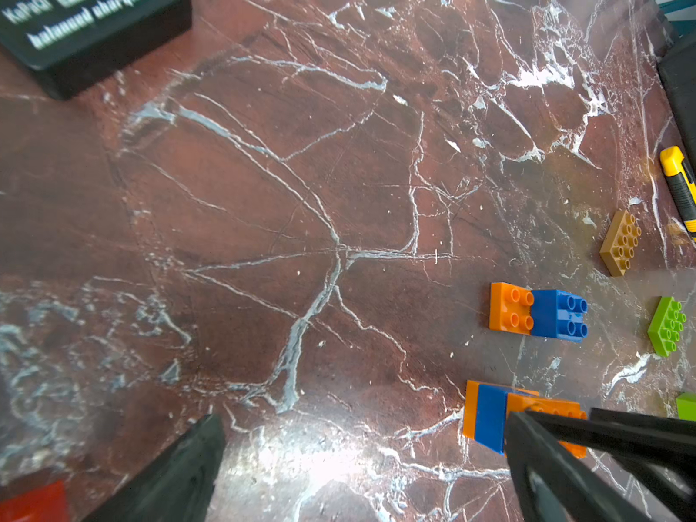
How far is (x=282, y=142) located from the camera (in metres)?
0.154

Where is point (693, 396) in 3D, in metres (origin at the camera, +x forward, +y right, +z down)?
(0.322, 0.406, 0.149)

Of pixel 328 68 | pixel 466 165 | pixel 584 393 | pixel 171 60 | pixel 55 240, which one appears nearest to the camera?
pixel 55 240

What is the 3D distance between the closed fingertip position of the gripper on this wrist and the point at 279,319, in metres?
0.066

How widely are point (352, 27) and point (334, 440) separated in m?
0.223

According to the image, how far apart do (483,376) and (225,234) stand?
18.3 cm

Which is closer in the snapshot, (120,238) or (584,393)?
(120,238)

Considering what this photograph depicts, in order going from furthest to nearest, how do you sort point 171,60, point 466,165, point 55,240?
point 466,165 → point 171,60 → point 55,240

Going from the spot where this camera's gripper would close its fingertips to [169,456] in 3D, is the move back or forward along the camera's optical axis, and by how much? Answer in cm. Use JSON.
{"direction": "back", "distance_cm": 2.0}

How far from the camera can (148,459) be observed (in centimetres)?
11.8

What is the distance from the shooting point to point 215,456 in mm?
93

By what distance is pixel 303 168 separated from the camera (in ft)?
0.516

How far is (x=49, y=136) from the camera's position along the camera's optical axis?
0.116 meters

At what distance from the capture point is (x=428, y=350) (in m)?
0.180

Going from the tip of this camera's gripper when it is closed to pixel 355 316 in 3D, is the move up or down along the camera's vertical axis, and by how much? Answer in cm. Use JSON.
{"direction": "up", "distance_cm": 2.2}

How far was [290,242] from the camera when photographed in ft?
0.493

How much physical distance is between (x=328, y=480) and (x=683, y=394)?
0.452m

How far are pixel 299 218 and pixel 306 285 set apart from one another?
3.3cm

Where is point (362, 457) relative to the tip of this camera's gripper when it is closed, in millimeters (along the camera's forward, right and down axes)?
(60, 3, 47)

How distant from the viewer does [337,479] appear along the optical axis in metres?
0.148

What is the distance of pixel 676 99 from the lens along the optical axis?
1.308ft

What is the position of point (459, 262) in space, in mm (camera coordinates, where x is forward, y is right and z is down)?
(198, 78, 1)

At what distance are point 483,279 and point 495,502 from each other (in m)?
0.140

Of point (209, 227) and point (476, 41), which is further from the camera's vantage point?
point (476, 41)

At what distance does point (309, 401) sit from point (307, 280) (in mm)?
56

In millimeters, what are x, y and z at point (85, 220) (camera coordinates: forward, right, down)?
(118, -101, -15)
